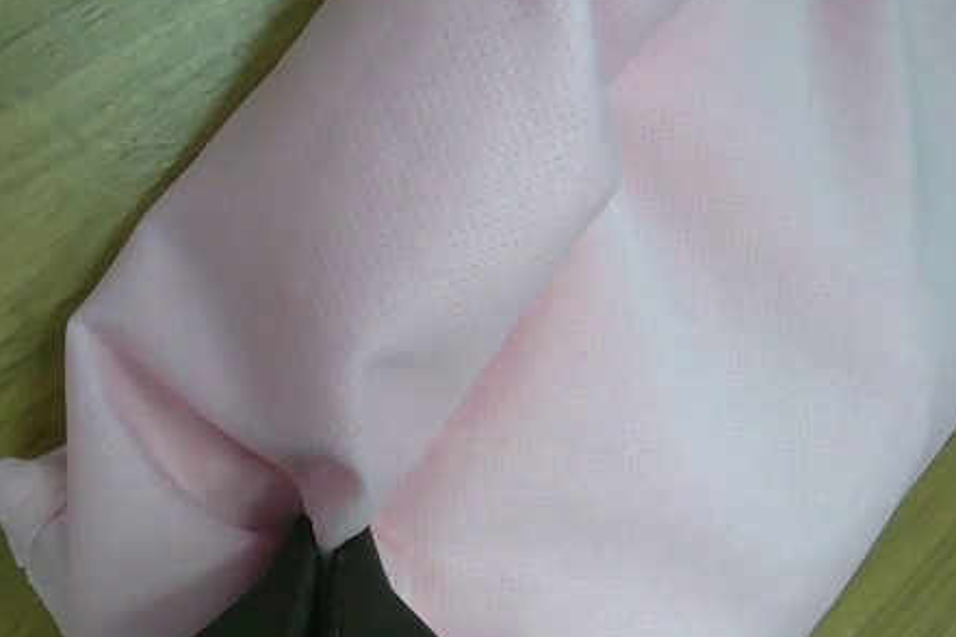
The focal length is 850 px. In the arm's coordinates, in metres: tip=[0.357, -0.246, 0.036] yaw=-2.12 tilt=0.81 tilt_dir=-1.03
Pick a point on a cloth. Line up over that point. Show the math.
Cloth: at (610, 252)
Where the gripper would land: (292, 511)
Gap right in the picture ≈ 0.057 m
Gap up in the picture ≈ 0.049 m
Picture right, in the arm's axes = (cos(yaw), sin(yaw)) = (cos(-2.12), sin(-2.12)) = (-0.522, -0.853)
Picture up, in the arm's axes = (-sin(yaw), cos(yaw)) = (0.853, -0.522)
Move = gap right × picture right + gap up × picture up = 0.057 × (-0.522, -0.853) + 0.049 × (0.853, -0.522) = (0.012, -0.074) m
Target = tip + move = (0.357, -0.246) + (0.012, -0.074) = (0.369, -0.320) m
Length of the move = √(0.012² + (-0.074)²) = 0.075 m
Lined up to begin with (within 0.02 m)? 0.075 ≥ 0.02, so no
